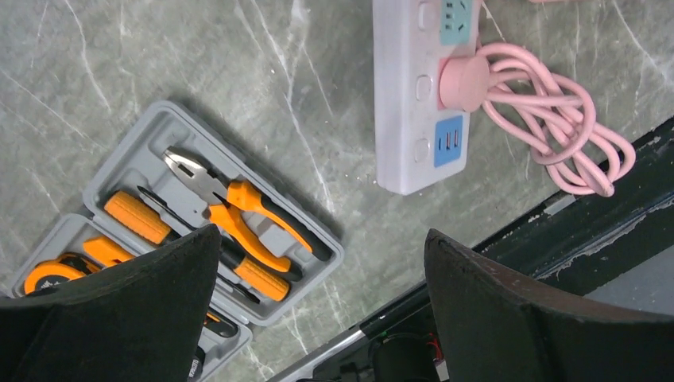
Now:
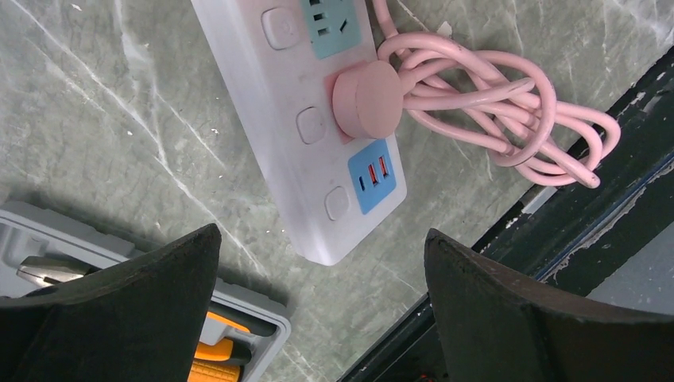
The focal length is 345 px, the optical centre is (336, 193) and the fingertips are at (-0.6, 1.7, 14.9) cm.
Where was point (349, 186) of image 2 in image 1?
[432, 141]
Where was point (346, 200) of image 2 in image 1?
[427, 151]
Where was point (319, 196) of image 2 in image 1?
[413, 139]
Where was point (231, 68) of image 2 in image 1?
[384, 33]
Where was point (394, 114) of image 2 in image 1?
[480, 97]
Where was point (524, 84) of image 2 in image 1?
[575, 99]
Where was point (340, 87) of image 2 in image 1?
[449, 68]
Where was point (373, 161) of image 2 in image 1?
[450, 131]
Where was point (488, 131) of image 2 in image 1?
[536, 135]
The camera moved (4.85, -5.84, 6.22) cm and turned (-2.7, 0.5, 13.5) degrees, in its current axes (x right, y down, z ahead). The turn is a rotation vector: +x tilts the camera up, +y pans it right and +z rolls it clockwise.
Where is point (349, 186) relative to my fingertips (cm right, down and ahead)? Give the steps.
Same point in image 1: (432, 141)
Lens distortion: small
Without the rotation = (432, 141) rotated by (2.7, -0.5, -13.5) degrees = (413, 104)
Disparity in y = 104 − 186 = -82 px
Pixels from centre = 104 − 193 = -89 px
Depth = (focal length × move down − pixels from centre × move ahead) ÷ disparity = (345 × (-5.84) − (-89) × 6.22) ÷ (-82) = (-2014.8 − (-553.58)) ÷ (-82) = -1461.22 ÷ (-82) = 17.8 cm
Right of the camera = (x − centre x) × depth ÷ focal length = (349 − 336) × 17.8 ÷ 345 = 0.7 cm
Down from the camera = (y − centre y) × depth ÷ focal length = (186 − 193) × 17.8 ÷ 345 = -0.4 cm
From the fingertips = (right, down, depth) − fingertips = (0.7, -0.4, 17.8) − (-0.6, 1.7, 14.9) = (1.3, -2.1, 2.9) cm
Between the fingers? no
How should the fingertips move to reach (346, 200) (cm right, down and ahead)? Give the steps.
Same point in image 1: (427, 151)
Lens distortion: small
Without the rotation = (427, 151) rotated by (2.7, -0.5, -13.5) degrees = (410, 115)
Disparity in y = 115 − 200 = -85 px
Pixels from centre = 115 − 193 = -78 px
Depth = (focal length × move down − pixels from centre × move ahead) ÷ disparity = (345 × (-5.84) − (-78) × 6.22) ÷ (-85) = (-2014.8 − (-485.16)) ÷ (-85) = -1529.64 ÷ (-85) = 18.0 cm
Right of the camera = (x − centre x) × depth ÷ focal length = (346 − 336) × 18.0 ÷ 345 = 0.5 cm
Down from the camera = (y − centre y) × depth ÷ focal length = (200 − 193) × 18.0 ÷ 345 = 0.4 cm
From the fingertips = (right, down, depth) − fingertips = (0.5, 0.4, 18.0) − (-0.6, 1.7, 14.9) = (1.1, -1.3, 3.1) cm
Between the fingers? no
